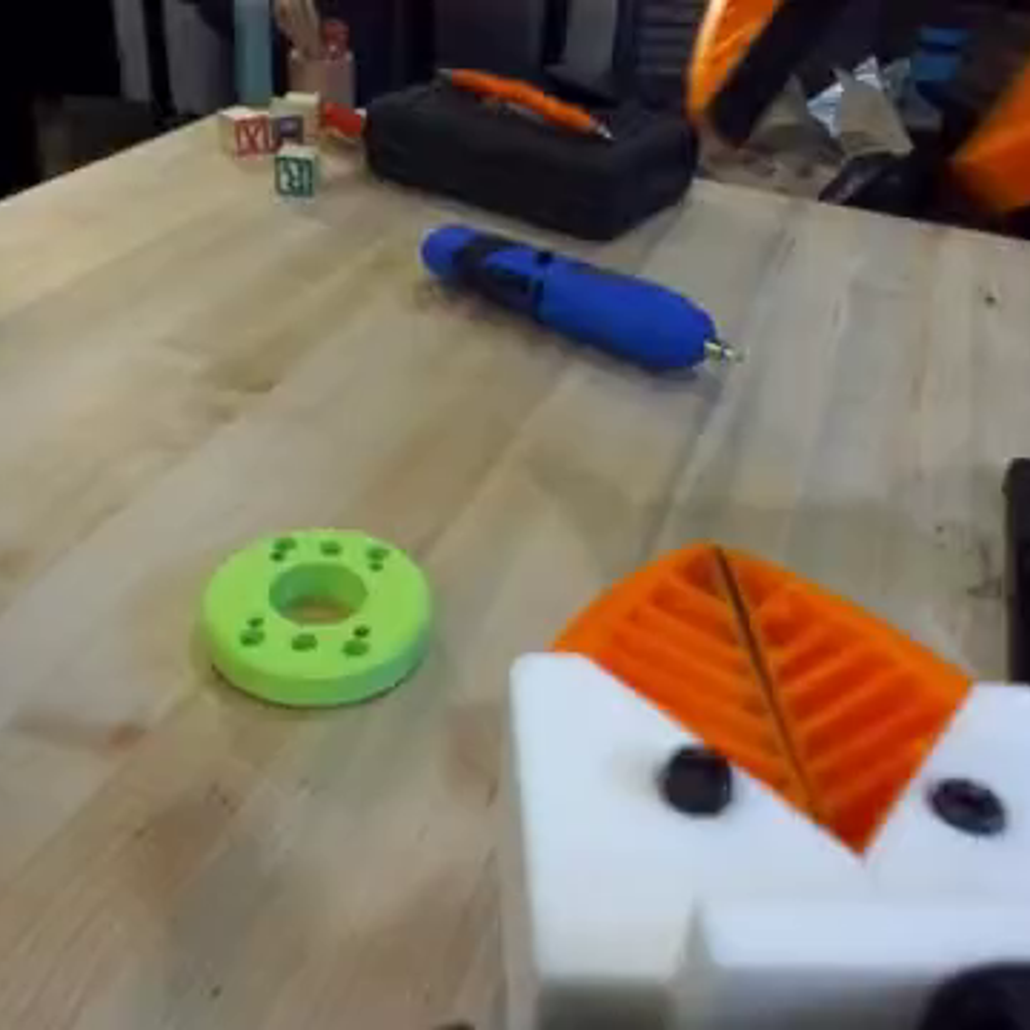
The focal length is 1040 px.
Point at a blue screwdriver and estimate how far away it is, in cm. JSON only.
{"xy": [619, 313], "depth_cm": 60.6}
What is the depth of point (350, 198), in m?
0.825
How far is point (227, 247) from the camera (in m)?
0.728
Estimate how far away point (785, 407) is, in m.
0.598
